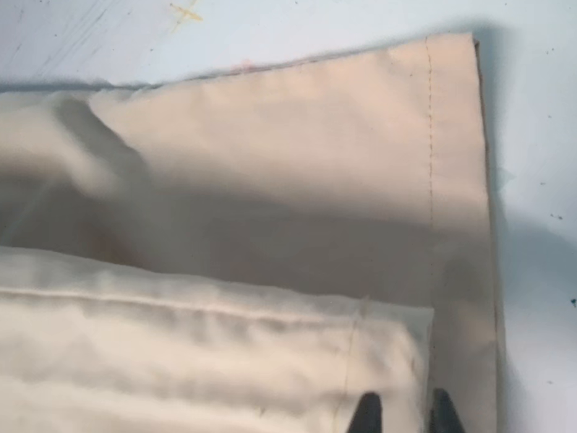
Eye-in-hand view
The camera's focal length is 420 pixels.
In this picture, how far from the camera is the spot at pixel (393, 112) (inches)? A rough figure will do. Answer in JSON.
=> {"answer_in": 8}
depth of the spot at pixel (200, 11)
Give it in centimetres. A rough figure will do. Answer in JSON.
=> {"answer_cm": 27}
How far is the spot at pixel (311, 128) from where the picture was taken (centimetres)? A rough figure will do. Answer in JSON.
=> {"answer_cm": 21}
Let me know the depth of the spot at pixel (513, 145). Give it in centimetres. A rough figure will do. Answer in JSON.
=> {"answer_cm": 16}
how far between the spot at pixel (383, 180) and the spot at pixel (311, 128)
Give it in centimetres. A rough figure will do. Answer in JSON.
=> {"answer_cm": 5}
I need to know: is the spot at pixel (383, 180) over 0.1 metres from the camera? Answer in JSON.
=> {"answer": true}
